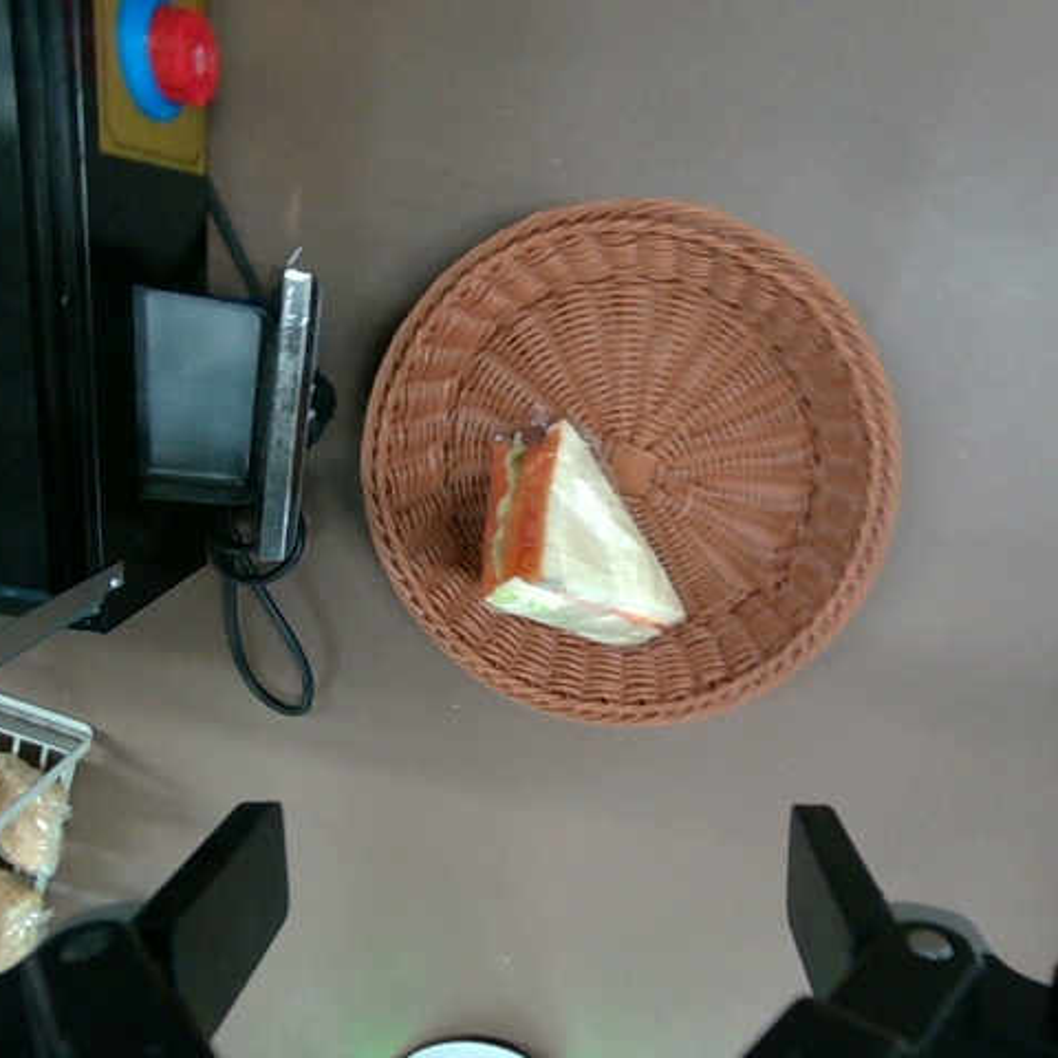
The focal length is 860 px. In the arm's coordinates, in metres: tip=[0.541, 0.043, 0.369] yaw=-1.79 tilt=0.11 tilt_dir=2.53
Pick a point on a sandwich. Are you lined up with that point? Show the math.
Sandwich: pixel (583, 541)
Where the gripper would land: (607, 479)
Gap right in the picture: about -0.011 m
Gap up in the picture: about -0.023 m
Picture right, in the arm's axes = (cos(yaw), sin(yaw)) = (cos(-1.79), sin(-1.79)) = (-0.217, -0.976)
Picture up, in the arm's axes = (-sin(yaw), cos(yaw)) = (0.976, -0.217)
Move = gap right * picture right + gap up * picture up = -0.011 * (-0.217, -0.976) + (-0.023) * (0.976, -0.217) = (-0.020, 0.016) m
Goal = tip + move = (0.541, 0.043) + (-0.020, 0.016) = (0.521, 0.059) m
Distance to move = sqrt((-0.020)^2 + 0.016^2) = 0.026 m
Lined up (within 0.02 m)? 0.026 >= 0.02, so no
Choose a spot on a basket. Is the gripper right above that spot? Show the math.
Basket: pixel (779, 397)
Where the gripper would land: (607, 479)
Gap right in the picture: about 0.097 m
Gap up in the picture: about 0.041 m
Picture right, in the arm's axes = (cos(yaw), sin(yaw)) = (cos(-1.79), sin(-1.79)) = (-0.217, -0.976)
Picture up, in the arm's axes = (-sin(yaw), cos(yaw)) = (0.976, -0.217)
Move = gap right * picture right + gap up * picture up = 0.097 * (-0.217, -0.976) + 0.041 * (0.976, -0.217) = (0.019, -0.104) m
Goal = tip + move = (0.541, 0.043) + (0.019, -0.104) = (0.560, -0.061) m
Distance to move = sqrt(0.019^2 + (-0.104)^2) = 0.106 m
Lined up (within 0.02 m)? 0.106 >= 0.02, so no
